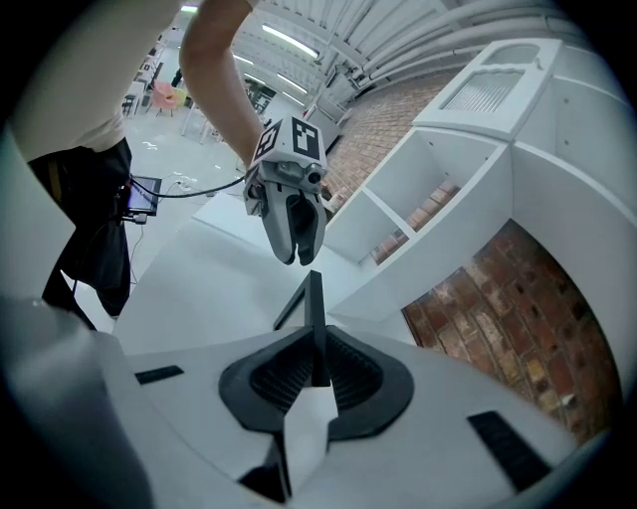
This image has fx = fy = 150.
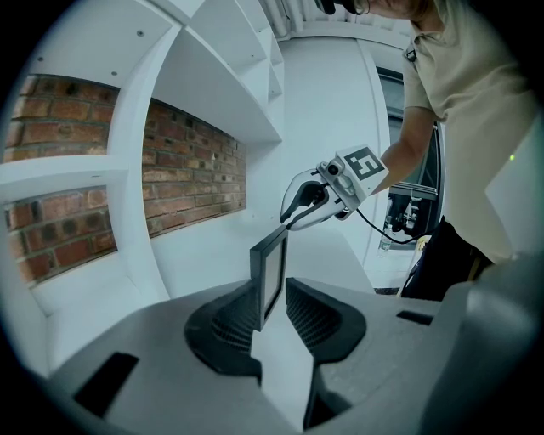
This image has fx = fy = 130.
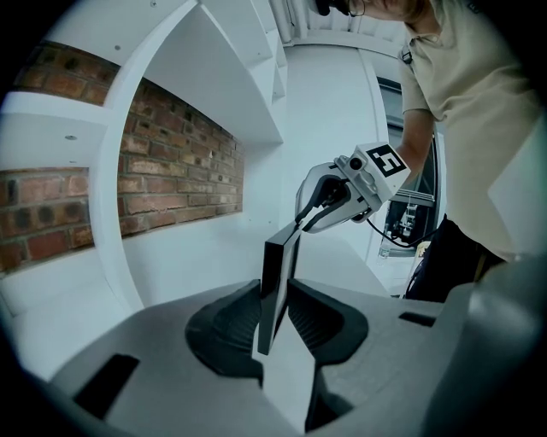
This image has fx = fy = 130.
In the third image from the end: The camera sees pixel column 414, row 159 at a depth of 37.5 centimetres.
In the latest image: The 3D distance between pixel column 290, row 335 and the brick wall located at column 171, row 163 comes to 59.1 centimetres.
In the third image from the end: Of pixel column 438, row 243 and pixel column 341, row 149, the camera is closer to pixel column 438, row 243.
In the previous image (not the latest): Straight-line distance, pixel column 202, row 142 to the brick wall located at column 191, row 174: 17.7 centimetres.
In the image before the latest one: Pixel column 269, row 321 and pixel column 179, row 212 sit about 51.2 centimetres from each other.
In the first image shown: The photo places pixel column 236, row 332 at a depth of 20.6 centimetres.
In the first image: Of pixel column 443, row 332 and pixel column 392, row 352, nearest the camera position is pixel column 392, row 352.
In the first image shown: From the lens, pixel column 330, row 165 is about 178.4 centimetres away.
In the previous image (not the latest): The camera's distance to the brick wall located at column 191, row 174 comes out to 50.3 centimetres.
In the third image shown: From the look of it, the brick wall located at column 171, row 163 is 37.8 centimetres from the camera.
